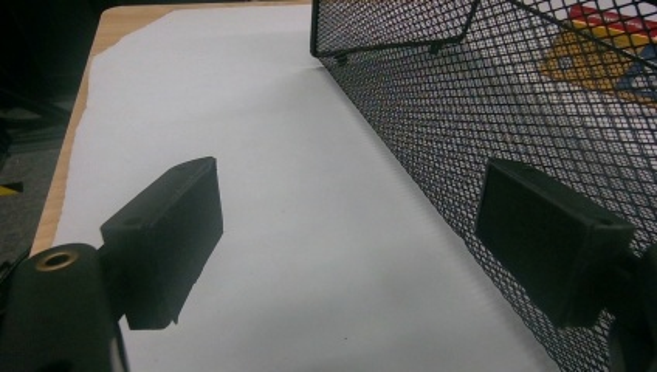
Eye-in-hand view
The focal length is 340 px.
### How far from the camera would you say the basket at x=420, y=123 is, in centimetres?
26.4 cm

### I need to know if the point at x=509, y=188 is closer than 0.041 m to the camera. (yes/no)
no

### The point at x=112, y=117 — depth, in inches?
9.7 in

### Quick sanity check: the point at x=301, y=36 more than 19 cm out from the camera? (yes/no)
yes

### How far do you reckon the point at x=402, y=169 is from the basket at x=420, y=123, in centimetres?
5.8 cm

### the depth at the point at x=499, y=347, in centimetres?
14.9 cm

